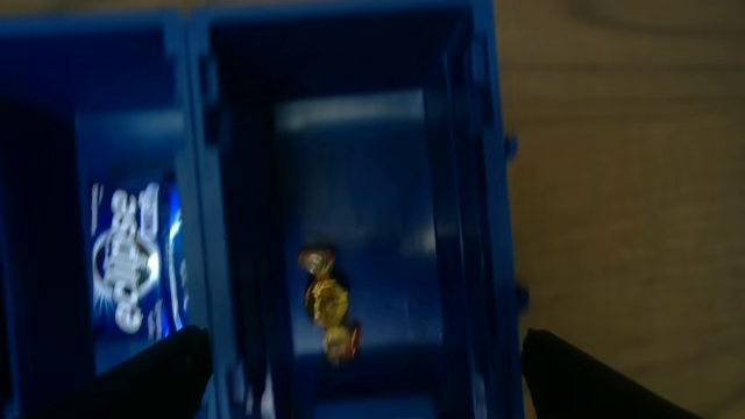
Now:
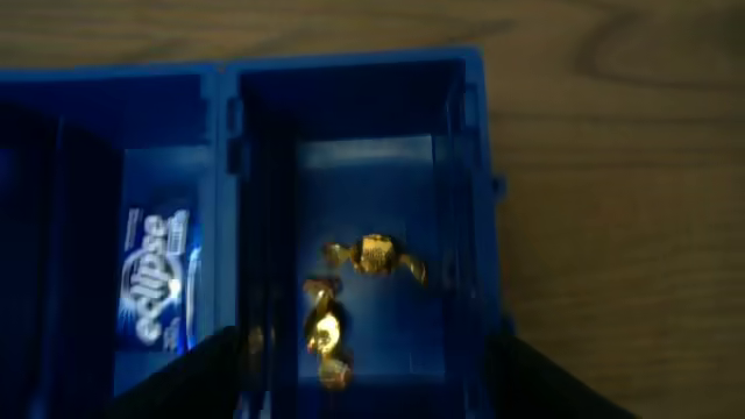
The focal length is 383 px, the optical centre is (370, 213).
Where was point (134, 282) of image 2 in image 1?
[107, 267]
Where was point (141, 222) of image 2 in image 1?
[107, 200]
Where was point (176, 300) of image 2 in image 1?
[156, 281]
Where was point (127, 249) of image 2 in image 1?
[94, 232]
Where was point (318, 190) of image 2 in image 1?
[303, 154]
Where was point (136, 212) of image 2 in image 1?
[99, 188]
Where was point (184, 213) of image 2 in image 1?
[155, 186]
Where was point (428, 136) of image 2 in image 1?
[419, 91]
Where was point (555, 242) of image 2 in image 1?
[550, 199]
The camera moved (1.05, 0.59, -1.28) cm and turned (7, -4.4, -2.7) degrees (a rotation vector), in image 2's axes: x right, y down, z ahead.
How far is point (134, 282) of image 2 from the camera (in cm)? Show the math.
In image 1: (107, 267)
Lens distortion: small
With the camera's turn undone = (107, 267) rotated by (-7, 4.4, 2.7) degrees = (140, 300)
Disparity in y = 300 - 282 = 18 px
Pixels from centre = 300 - 213 = 87 px
Depth = (focal length * move down - pixels from centre * move ahead) / disparity = (383 * 0.59 - 87 * (-1.28)) / 18 = (225.97 - (-111.36)) / 18 = 337.33 / 18 = 18.7 cm
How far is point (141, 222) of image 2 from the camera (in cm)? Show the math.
In image 1: (107, 200)
Lens distortion: small
With the camera's turn undone = (107, 200) rotated by (-7, 4.4, 2.7) degrees = (148, 235)
Disparity in y = 235 - 222 = 13 px
Pixels from centre = 235 - 213 = 22 px
Depth = (focal length * move down - pixels from centre * move ahead) / disparity = (383 * 0.59 - 22 * (-1.28)) / 13 = (225.97 - (-28.16)) / 13 = 254.13 / 13 = 19.5 cm
